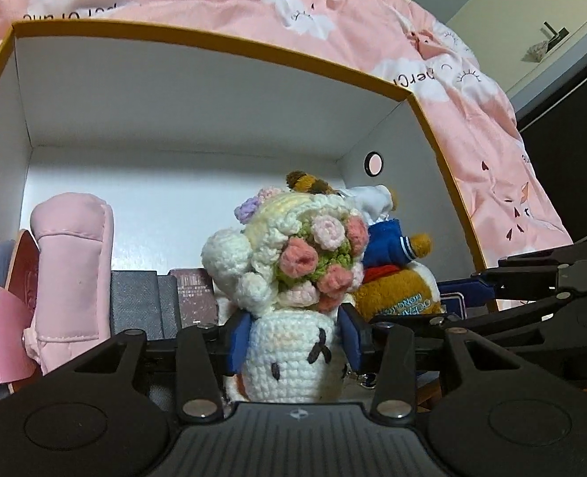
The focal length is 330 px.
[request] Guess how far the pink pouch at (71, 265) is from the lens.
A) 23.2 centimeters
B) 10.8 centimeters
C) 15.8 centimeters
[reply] B)
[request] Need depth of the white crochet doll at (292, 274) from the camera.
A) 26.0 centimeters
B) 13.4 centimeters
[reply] B)
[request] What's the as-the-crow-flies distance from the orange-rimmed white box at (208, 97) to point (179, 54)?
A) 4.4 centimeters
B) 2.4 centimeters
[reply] A)
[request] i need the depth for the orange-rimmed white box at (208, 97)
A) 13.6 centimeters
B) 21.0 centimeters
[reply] B)
